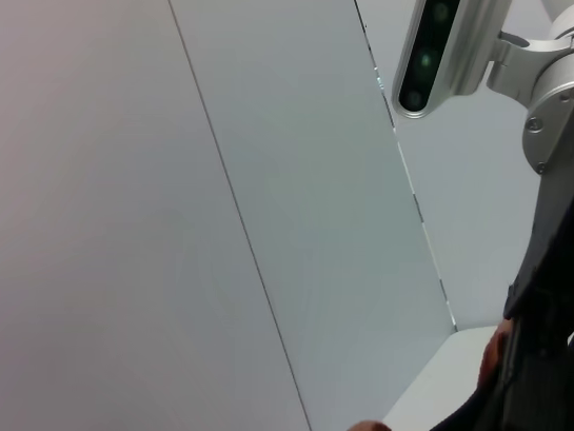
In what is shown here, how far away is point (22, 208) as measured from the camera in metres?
0.474

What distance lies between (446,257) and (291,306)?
37.6cm

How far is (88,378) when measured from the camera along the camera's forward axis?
491mm

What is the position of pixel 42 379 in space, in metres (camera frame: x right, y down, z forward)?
(-0.174, 0.117, 0.462)

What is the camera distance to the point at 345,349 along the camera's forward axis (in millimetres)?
777

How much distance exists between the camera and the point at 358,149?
35.17 inches

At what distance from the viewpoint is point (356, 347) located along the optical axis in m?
0.794

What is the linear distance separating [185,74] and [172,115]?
5.3 cm

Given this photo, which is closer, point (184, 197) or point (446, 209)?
point (184, 197)

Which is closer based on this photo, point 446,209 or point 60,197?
point 60,197

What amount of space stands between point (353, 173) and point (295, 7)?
22.8 centimetres

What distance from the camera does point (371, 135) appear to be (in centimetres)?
93.2

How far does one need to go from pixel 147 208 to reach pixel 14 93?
0.144 m

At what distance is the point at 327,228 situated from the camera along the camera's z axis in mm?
793

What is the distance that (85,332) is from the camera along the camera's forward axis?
497mm

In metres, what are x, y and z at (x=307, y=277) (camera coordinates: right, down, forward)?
(0.023, 0.072, 0.741)

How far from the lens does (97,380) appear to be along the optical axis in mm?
496

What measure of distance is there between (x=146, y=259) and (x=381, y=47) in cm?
55.9

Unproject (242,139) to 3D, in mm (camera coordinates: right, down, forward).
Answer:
(-48, -82, 695)

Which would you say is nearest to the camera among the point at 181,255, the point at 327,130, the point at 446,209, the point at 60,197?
the point at 60,197

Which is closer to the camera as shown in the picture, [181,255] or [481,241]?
[181,255]

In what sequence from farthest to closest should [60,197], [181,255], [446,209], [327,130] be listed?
[446,209] → [327,130] → [181,255] → [60,197]

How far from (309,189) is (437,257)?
321 mm
